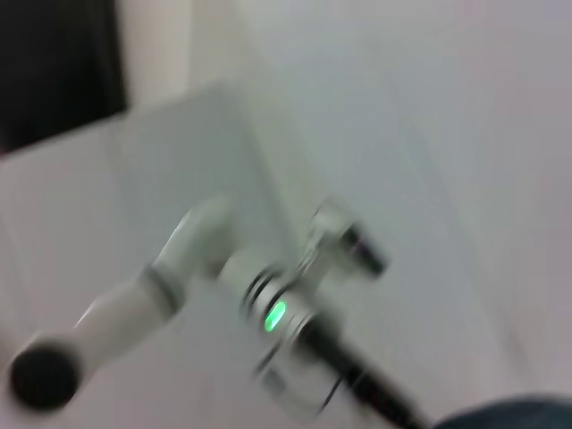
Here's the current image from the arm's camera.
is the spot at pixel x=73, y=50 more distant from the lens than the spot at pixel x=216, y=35 yes
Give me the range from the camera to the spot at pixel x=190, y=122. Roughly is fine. Around 1.6 m.
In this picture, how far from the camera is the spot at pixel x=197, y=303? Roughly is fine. Depth: 1.5 m.
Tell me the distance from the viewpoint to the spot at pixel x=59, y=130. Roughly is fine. 4.1 m.
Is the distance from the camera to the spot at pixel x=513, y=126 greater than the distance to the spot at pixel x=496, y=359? no
